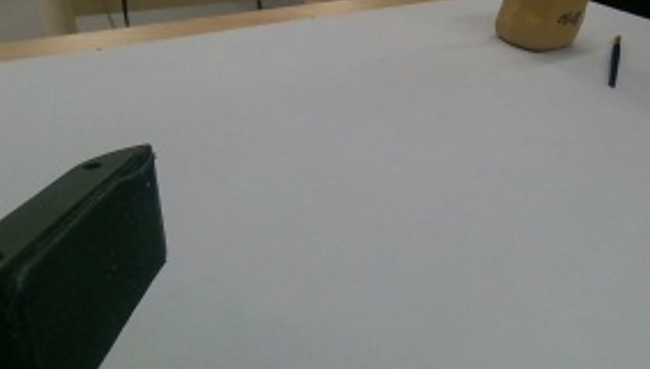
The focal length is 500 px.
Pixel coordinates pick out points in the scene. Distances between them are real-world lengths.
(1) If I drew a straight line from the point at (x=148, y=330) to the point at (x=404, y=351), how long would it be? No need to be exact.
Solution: About 4 inches, straight-line.
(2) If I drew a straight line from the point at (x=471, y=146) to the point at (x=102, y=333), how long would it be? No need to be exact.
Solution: About 11 inches, straight-line.
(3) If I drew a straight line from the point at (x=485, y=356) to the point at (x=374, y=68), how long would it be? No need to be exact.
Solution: About 10 inches, straight-line.
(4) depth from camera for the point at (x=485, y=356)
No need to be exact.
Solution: Approximately 7 inches.
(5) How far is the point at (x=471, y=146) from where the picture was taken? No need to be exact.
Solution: Around 12 inches.
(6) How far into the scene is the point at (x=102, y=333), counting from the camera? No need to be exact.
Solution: It's 3 inches away.
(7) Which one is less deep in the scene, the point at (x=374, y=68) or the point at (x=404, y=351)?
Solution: The point at (x=404, y=351) is nearer the lens.
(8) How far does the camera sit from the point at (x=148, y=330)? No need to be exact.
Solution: The depth is 7 inches.
